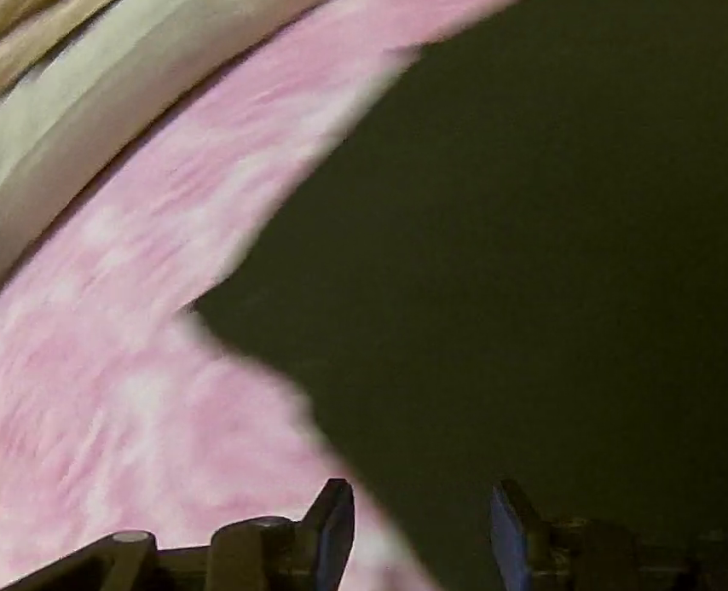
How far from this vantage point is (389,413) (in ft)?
0.765

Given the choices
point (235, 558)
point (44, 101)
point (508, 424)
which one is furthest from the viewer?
point (44, 101)

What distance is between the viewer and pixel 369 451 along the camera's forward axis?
0.228 meters

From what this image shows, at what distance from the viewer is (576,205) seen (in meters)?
0.257

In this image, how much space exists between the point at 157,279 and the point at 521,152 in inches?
7.39

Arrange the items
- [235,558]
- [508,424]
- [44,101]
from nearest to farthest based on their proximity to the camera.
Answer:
[235,558] → [508,424] → [44,101]

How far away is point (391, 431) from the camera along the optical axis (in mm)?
229

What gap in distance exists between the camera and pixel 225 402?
26.1 centimetres

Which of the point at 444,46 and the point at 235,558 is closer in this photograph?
the point at 235,558

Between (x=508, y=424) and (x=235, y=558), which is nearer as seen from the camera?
(x=235, y=558)

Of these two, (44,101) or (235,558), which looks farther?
(44,101)

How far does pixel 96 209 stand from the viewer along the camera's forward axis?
36.4cm

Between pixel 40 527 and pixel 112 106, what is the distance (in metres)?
0.240

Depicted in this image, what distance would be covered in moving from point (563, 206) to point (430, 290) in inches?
2.63

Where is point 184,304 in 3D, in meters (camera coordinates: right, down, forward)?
(-0.086, 0.003, 0.300)

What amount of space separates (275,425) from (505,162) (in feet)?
0.499

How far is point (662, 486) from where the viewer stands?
187mm

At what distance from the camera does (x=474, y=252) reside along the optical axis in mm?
260

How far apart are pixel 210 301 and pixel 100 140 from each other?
14.8 cm

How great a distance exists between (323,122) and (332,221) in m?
0.074

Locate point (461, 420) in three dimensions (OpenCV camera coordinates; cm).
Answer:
(3.4, 4.4, 22.2)

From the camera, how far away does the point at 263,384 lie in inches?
10.21

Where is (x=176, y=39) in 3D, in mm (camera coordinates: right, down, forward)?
(-118, -159, 363)
